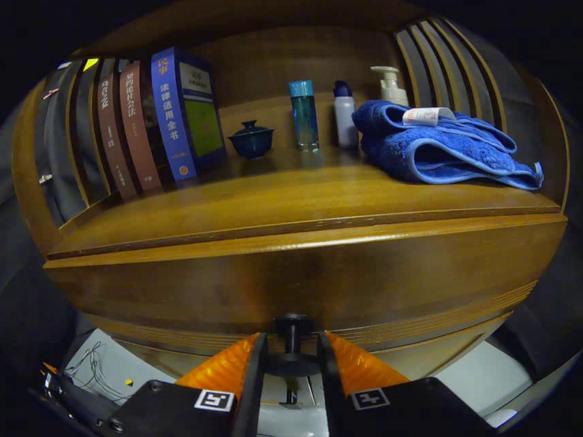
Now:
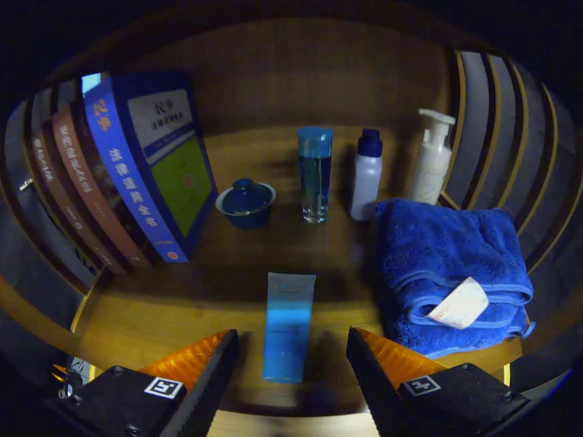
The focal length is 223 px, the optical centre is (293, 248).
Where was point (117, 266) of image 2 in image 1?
[129, 186]
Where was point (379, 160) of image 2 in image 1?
[351, 99]
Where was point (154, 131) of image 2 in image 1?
[189, 84]
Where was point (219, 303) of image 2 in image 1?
[220, 181]
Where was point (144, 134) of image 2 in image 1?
[184, 82]
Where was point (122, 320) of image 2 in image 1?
[119, 212]
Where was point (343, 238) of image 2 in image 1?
[334, 154]
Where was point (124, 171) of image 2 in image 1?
[166, 97]
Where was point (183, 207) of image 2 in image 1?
[200, 138]
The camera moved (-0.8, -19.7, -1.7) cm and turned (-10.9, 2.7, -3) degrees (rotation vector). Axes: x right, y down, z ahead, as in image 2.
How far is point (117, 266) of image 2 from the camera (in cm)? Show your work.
Match in image 1: (129, 186)
Lens distortion: too large to triangulate
Depth by eye ≈ 23.8 cm
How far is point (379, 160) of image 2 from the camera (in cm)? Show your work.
Match in image 1: (351, 99)
Lens distortion: too large to triangulate
Depth by eye ≈ 23.5 cm
